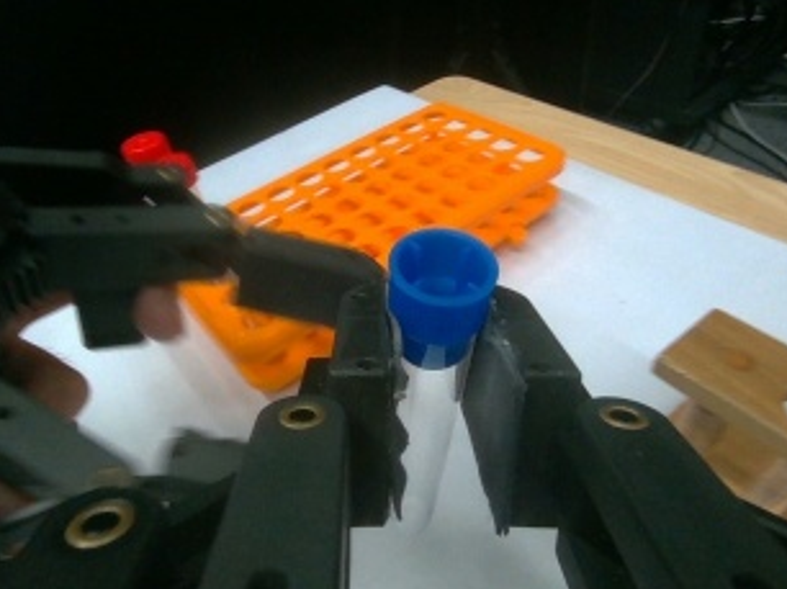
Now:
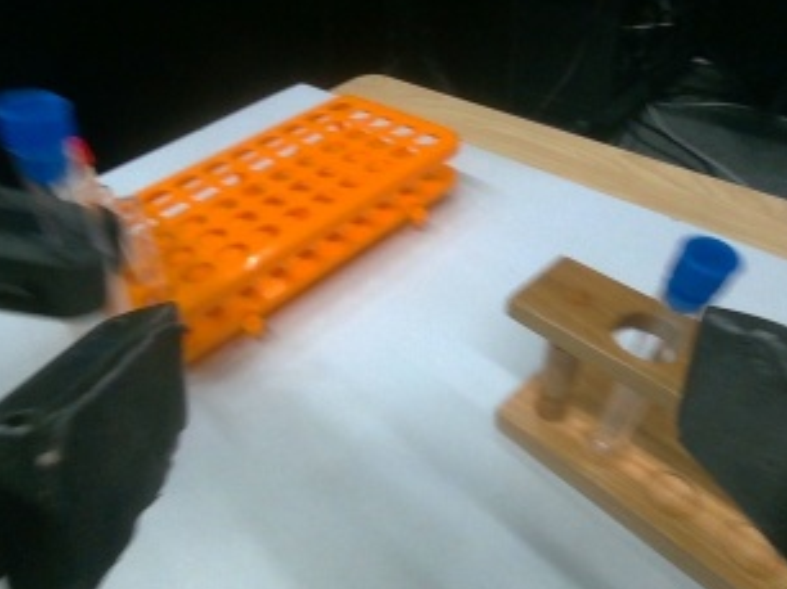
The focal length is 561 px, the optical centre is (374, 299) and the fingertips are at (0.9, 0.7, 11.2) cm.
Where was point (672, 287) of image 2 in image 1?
out of view
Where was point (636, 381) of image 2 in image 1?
out of view
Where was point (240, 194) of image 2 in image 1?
[334, 208]
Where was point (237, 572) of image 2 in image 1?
out of view
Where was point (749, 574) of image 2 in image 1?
out of view
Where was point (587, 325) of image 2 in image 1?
[753, 395]
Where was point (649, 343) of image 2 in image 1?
out of view
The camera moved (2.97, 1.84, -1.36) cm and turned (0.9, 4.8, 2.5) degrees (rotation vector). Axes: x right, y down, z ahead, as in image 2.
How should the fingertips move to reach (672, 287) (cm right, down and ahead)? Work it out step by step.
Match in image 1: out of view, so can't triangulate
Depth ≈ 16.2 cm
Right of the camera = (x - centre x) · depth / focal length = (672 - 374) · 16.2 / 561 = 8.6 cm
Down from the camera = (y - centre y) · depth / focal length = (287 - 299) · 16.2 / 561 = -0.3 cm
From the fingertips = (right, down, depth) - fingertips = (8.6, -0.3, 16.2) - (0.9, 0.7, 11.2) = (7.7, -1.0, 5.0) cm
Between the fingers? no
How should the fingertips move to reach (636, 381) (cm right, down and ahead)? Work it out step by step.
Match in image 1: out of view, so can't triangulate
Depth ≈ 17.8 cm
Right of the camera = (x - centre x) · depth / focal length = (636 - 374) · 17.8 / 561 = 8.3 cm
Down from the camera = (y - centre y) · depth / focal length = (381 - 299) · 17.8 / 561 = 2.6 cm
From the fingertips = (right, down, depth) - fingertips = (8.3, 2.6, 17.8) - (0.9, 0.7, 11.2) = (7.4, 1.9, 6.6) cm
Between the fingers? no
